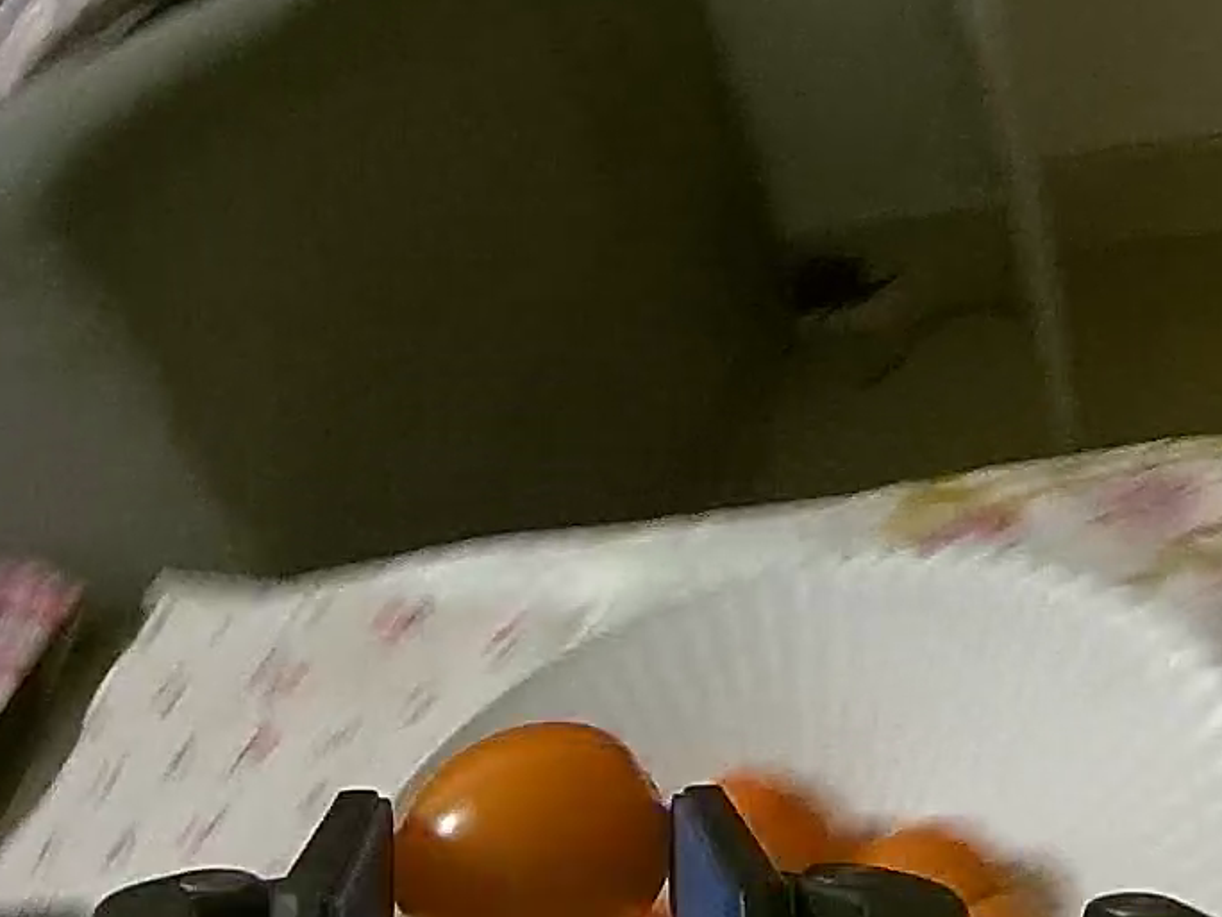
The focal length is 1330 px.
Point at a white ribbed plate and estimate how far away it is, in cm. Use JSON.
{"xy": [1008, 698], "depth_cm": 29.5}
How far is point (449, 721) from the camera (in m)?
0.41
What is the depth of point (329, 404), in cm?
52.8
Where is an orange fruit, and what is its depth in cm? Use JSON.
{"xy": [533, 842], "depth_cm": 13.0}
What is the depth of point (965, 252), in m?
1.17
